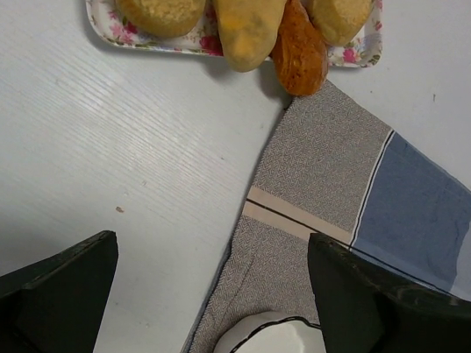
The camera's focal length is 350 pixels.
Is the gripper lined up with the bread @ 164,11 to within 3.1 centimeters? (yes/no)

No

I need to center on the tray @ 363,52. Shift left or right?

Right

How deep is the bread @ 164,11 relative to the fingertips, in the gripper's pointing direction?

18.1 centimeters

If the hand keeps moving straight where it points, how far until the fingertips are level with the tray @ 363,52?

28.1 centimeters

